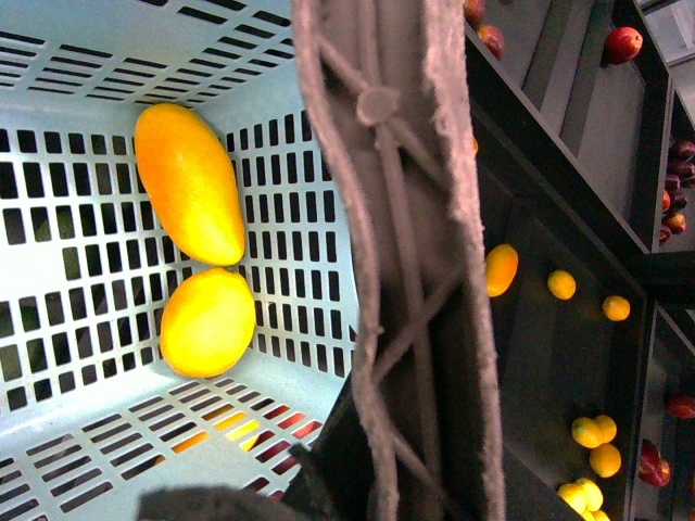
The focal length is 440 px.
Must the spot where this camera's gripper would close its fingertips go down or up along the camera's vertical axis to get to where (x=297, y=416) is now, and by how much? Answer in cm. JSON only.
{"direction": "down", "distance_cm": 7.8}

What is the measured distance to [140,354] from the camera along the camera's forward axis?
30.0cm

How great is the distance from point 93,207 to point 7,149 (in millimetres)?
54

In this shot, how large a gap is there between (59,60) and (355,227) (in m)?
0.218

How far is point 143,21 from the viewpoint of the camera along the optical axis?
18.5cm

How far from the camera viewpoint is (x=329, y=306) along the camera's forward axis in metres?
0.277

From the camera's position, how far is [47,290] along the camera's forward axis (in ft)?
0.846

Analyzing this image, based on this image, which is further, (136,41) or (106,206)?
(106,206)

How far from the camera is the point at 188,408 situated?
0.283m

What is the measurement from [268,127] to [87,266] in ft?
0.474

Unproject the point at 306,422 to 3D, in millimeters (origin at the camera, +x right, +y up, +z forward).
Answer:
(-25, -98, 270)

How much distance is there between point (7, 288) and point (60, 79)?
120 millimetres

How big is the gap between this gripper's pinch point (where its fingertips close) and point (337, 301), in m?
0.171

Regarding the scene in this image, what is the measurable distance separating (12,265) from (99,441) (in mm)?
113

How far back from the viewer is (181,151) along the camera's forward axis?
0.916ft

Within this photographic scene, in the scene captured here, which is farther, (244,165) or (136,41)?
(244,165)

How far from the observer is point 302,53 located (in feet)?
0.225

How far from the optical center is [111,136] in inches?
11.14

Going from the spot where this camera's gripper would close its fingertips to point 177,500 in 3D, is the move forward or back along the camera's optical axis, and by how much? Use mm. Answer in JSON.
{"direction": "back", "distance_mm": 52}

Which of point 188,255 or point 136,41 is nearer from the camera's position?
point 136,41

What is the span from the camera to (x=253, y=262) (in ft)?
1.017

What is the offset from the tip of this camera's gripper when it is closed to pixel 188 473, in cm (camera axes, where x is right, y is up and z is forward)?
(-9.5, -9.2, 12.7)

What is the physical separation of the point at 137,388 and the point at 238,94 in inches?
8.26

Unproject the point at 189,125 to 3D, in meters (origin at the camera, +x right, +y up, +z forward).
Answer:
(-0.104, 0.093, 0.285)

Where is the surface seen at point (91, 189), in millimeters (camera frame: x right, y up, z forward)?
(-166, 50, 280)
